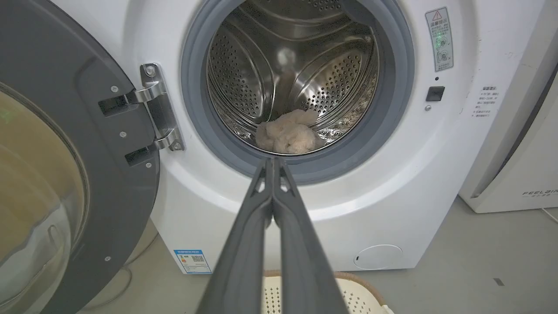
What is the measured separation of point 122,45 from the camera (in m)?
0.267

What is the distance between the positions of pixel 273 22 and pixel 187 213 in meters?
0.543

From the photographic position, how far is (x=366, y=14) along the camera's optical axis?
0.294m

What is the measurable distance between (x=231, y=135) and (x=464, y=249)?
28.51 inches

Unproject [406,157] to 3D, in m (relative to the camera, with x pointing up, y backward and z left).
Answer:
(-0.010, -0.372, -0.230)

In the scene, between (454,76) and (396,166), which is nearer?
(454,76)

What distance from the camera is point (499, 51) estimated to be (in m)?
0.259

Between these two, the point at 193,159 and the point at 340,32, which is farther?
the point at 340,32

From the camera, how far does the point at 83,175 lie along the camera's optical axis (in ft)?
0.843

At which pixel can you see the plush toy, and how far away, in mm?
(287, 135), 526 mm

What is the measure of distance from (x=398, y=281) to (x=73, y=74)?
74.6 centimetres

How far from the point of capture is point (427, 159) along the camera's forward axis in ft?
1.157

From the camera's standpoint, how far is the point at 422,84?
11.98 inches

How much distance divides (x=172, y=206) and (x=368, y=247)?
431 mm

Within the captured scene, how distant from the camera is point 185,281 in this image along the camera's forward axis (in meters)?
0.573

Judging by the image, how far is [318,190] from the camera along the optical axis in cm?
41.7

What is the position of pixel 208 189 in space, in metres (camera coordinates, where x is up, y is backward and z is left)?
(-0.072, -0.415, 0.131)

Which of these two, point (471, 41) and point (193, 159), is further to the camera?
point (193, 159)
